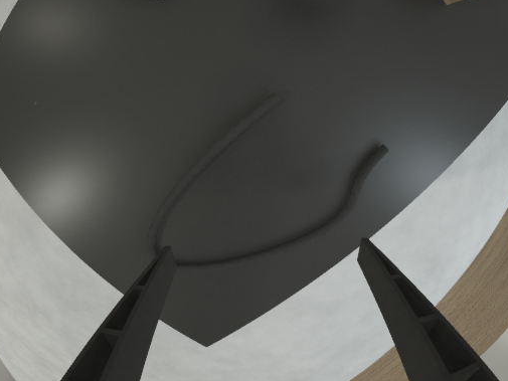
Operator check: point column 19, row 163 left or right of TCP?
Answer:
left
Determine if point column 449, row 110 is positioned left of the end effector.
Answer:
No
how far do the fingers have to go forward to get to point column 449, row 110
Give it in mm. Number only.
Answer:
65
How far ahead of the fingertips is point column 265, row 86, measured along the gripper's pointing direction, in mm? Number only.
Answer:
58
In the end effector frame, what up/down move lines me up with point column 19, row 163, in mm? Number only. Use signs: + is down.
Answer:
-45
